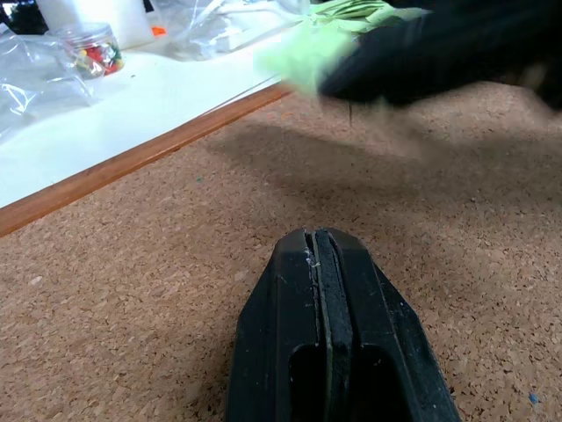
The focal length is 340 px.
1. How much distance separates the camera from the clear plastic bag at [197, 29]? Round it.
About 35 cm.
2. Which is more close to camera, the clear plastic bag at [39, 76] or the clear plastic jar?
The clear plastic bag.
